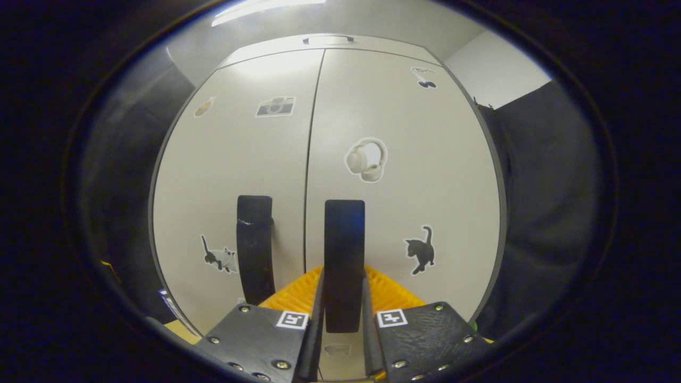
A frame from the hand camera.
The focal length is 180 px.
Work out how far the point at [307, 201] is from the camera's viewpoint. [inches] ~4.5 in
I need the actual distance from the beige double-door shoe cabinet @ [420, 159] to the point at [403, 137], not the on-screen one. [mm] ~25 mm
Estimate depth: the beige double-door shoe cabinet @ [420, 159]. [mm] ~124 mm
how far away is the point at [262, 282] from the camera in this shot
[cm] ~8.2 cm
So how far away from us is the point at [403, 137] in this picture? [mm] ~127 mm
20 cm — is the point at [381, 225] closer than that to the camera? Yes
